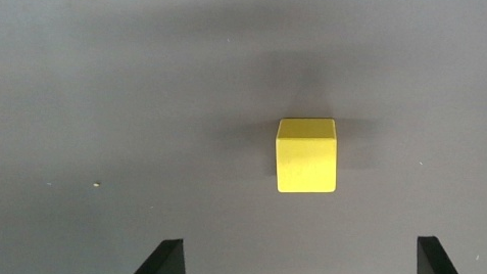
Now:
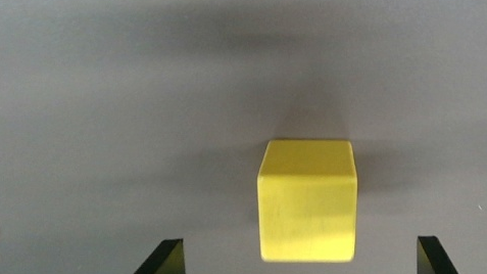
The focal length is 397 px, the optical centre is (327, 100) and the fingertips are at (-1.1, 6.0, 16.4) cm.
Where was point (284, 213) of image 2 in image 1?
[292, 161]
